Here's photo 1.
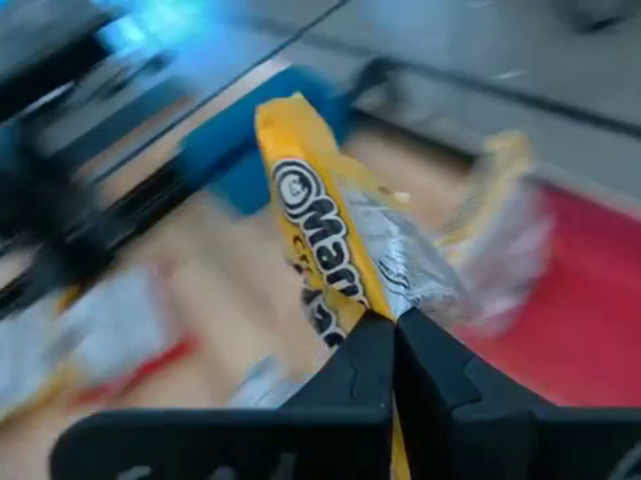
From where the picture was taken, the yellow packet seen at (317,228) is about 11 cm away.
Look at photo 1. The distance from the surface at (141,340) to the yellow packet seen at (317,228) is 36 cm.
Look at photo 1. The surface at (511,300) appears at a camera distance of 32 cm.
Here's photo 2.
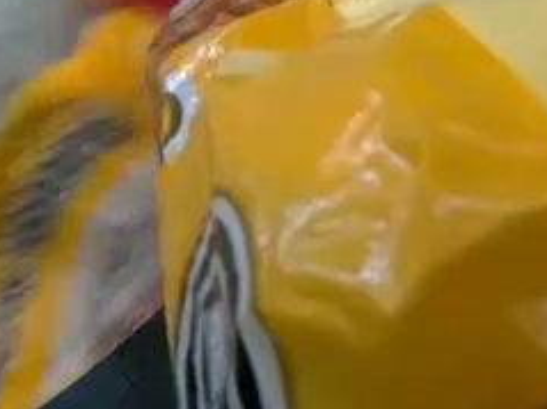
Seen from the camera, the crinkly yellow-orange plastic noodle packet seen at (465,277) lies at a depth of 5 cm.
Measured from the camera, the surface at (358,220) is 6 cm away.
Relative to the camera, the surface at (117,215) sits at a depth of 17 cm.
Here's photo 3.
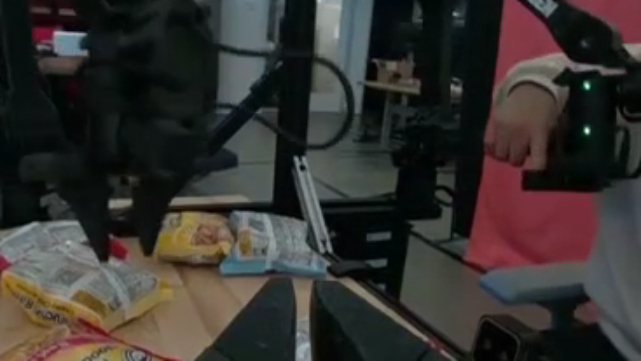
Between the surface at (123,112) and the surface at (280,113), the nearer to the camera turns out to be the surface at (123,112).
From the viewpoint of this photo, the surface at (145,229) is 55 cm away.
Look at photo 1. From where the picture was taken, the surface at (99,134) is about 278 cm away.
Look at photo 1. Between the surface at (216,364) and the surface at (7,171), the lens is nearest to the surface at (216,364).
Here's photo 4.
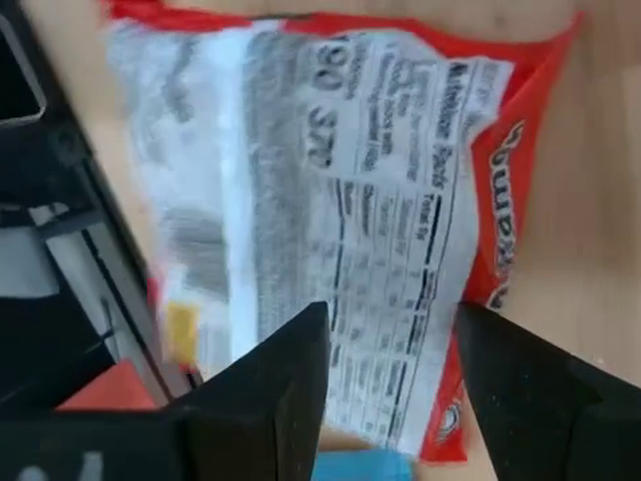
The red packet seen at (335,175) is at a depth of 10 cm.
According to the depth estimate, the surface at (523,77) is 9 cm from the camera.
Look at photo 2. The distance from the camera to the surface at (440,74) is 6 cm.
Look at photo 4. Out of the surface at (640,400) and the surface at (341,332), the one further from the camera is the surface at (341,332).
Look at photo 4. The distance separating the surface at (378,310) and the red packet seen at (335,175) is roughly 3 cm.
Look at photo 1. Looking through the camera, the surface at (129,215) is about 57 cm away.
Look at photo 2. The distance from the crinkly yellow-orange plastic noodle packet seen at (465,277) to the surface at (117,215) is 12 cm.
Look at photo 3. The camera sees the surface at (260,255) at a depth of 66 cm.
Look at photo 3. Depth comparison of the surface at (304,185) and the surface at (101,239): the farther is the surface at (304,185).
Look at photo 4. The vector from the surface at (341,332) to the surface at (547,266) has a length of 6 cm.
